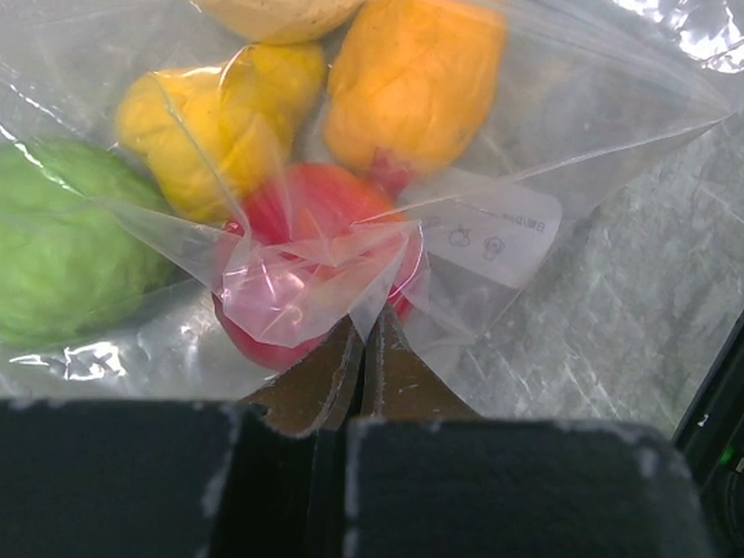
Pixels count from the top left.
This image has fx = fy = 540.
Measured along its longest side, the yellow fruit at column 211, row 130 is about 7.0 cm.
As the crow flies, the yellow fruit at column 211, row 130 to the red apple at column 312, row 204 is 4.3 cm.
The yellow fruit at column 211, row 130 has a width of 4.6 cm.
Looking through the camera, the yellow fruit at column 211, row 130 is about 18.6 cm away.
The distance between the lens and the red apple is 19.2 cm.
